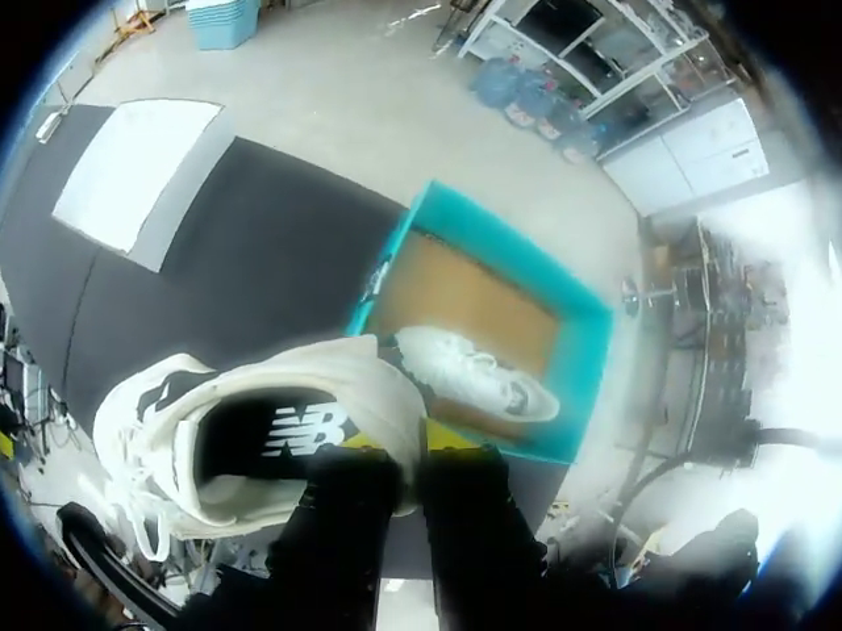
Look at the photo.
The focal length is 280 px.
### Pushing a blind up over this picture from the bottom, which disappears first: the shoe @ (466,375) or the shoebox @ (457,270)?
The shoe

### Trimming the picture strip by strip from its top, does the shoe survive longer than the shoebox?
Yes

